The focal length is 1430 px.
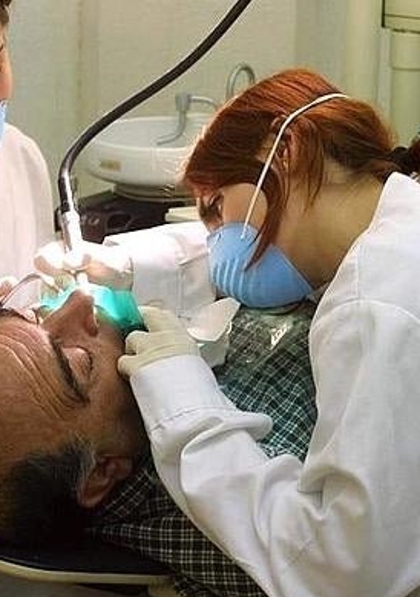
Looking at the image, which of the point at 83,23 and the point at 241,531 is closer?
the point at 241,531

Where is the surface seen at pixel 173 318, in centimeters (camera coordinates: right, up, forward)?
(-4, -2, 160)

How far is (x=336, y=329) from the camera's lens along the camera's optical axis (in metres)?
1.36

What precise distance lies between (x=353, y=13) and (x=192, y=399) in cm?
112

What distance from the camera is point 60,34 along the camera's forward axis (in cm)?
294

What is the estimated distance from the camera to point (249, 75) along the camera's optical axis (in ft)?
9.29

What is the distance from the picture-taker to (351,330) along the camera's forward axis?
1345 millimetres

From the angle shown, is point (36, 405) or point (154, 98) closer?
point (36, 405)

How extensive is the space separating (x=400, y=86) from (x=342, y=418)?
3.92ft

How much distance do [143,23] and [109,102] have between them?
0.59ft

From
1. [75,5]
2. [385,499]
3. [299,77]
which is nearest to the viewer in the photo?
[385,499]

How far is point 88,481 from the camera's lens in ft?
5.04

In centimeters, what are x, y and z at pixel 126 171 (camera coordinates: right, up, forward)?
(-14, 22, 246)

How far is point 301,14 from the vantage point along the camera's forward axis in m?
3.09

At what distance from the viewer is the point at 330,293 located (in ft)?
4.61

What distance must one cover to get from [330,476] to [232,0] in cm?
187

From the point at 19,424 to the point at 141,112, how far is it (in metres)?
1.67

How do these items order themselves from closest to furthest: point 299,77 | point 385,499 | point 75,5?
1. point 385,499
2. point 299,77
3. point 75,5

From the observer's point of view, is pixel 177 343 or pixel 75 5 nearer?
pixel 177 343

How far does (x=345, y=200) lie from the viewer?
5.26ft

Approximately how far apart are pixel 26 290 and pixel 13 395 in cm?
31

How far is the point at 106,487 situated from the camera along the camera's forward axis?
5.11ft

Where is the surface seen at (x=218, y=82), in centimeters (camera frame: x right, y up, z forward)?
(2, 47, 308)
